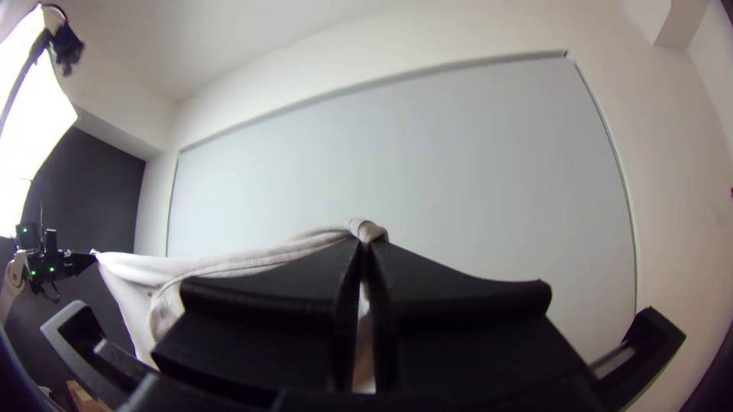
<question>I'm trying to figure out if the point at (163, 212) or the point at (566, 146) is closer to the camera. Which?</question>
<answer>The point at (566, 146)</answer>
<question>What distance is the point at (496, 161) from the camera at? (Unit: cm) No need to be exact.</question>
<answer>Approx. 60 cm</answer>
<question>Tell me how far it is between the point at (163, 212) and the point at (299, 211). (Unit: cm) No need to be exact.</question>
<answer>Approx. 86 cm</answer>
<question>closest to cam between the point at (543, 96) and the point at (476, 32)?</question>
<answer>The point at (543, 96)</answer>
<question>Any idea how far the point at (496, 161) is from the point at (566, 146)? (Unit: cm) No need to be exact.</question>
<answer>Approx. 22 cm</answer>
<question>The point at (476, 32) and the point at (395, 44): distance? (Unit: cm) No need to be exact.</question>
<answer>Approx. 28 cm</answer>
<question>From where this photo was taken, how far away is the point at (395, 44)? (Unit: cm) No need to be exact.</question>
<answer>Approx. 80 cm</answer>
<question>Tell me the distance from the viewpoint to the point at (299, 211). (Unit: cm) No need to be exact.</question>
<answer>Approx. 75 cm</answer>
